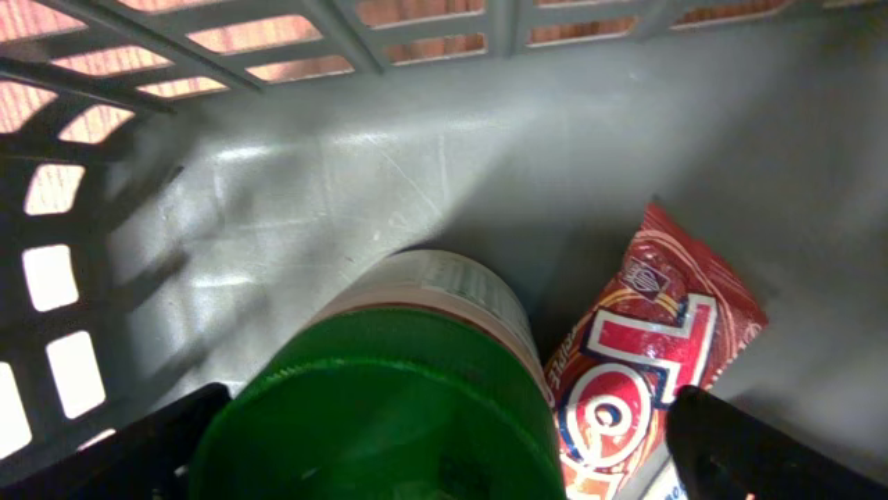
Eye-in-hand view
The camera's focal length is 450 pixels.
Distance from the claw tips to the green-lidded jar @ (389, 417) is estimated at 2.8 cm.
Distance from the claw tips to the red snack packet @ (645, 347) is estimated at 6.4 cm.
